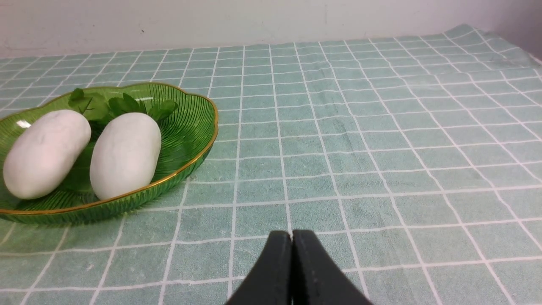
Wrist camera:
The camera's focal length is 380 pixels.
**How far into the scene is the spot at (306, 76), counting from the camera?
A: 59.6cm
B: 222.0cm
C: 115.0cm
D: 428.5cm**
A: 59.6cm

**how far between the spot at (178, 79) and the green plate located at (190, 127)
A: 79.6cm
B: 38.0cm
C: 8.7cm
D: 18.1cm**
D: 18.1cm

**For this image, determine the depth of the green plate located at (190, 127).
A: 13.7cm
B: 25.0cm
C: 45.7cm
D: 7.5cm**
C: 45.7cm

